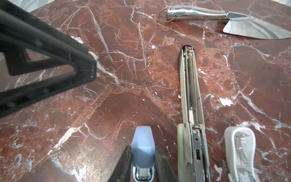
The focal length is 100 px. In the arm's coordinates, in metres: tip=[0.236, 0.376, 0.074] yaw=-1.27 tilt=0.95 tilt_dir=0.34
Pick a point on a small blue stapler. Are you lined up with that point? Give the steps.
Small blue stapler: pixel (142, 138)
Going straight down, the gripper lands at: (140, 150)
Error right in the picture ≈ 0.002 m
Error up in the picture ≈ 0.010 m
Picture right, in the arm's axes = (cos(yaw), sin(yaw)) = (cos(-1.27), sin(-1.27)) = (0.296, -0.955)
Picture up, in the arm's axes = (-sin(yaw), cos(yaw)) = (0.955, 0.296)
Move = error right × picture right + error up × picture up = 0.002 × (0.296, -0.955) + 0.010 × (0.955, 0.296) = (0.010, 0.001) m
New position = tip + move = (0.236, 0.376) + (0.010, 0.001) = (0.246, 0.377) m
Length of the move = √(0.010² + 0.001²) = 0.010 m
Lined up (within 0.02 m)? 0.010 < 0.02, so yes
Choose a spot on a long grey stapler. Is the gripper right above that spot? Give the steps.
Long grey stapler: pixel (189, 88)
Going straight down, the gripper lands at: (140, 150)
Error right in the picture ≈ 0.077 m
Error up in the picture ≈ 0.082 m
Picture right, in the arm's axes = (cos(yaw), sin(yaw)) = (cos(-1.27), sin(-1.27)) = (0.296, -0.955)
Picture up, in the arm's axes = (-sin(yaw), cos(yaw)) = (0.955, 0.296)
Move = error right × picture right + error up × picture up = 0.077 × (0.296, -0.955) + 0.082 × (0.955, 0.296) = (0.101, -0.049) m
New position = tip + move = (0.236, 0.376) + (0.101, -0.049) = (0.337, 0.327) m
Length of the move = √(0.101² + (-0.049)²) = 0.112 m
Lined up (within 0.02 m)? 0.112 ≥ 0.02, so no
